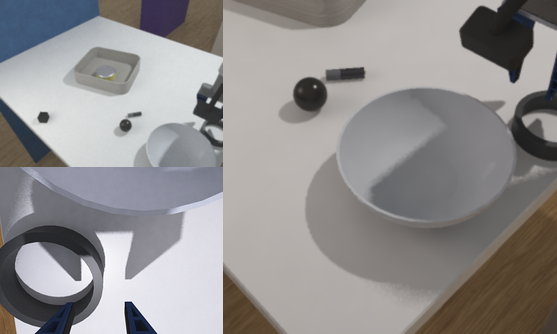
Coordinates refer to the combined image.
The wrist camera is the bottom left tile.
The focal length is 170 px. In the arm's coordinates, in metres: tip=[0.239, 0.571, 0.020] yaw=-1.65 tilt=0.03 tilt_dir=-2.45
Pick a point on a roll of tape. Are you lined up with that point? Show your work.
Roll of tape: pixel (30, 304)
Spot straight below the gripper: (100, 287)
Error right in the picture ≈ -0.067 m
Error up in the picture ≈ -0.010 m
Picture right, in the arm's axes = (cos(yaw), sin(yaw)) = (cos(-1.65), sin(-1.65)) = (-0.079, -0.997)
Picture up, in the arm's axes = (-sin(yaw), cos(yaw)) = (0.997, -0.079)
Move = error right × picture right + error up × picture up = -0.067 × (-0.079, -0.997) + (-0.010) × (0.997, -0.079) = (-0.005, 0.068) m
New position = tip + move = (0.239, 0.571) + (-0.005, 0.068) = (0.234, 0.639) m
Length of the move = √((-0.005)² + 0.068²) = 0.068 m
Lined up (within 0.02 m)? 0.068 ≥ 0.02, so no
